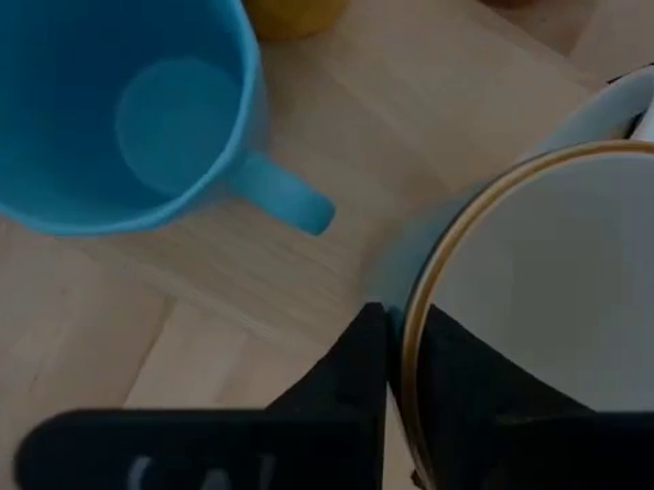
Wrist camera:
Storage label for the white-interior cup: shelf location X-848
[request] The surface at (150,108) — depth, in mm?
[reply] 206 millimetres
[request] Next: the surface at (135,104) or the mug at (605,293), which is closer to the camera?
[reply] the mug at (605,293)
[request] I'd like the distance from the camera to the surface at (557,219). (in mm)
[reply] 110 millimetres
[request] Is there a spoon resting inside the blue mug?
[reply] No, there is no spoon in it.
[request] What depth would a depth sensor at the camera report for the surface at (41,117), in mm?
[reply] 150 millimetres
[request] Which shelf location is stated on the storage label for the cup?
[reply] The stated shelf location is X-848.
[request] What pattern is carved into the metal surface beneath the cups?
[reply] The surface is wooden, not metal.
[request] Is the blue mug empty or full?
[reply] The blue mug is empty.
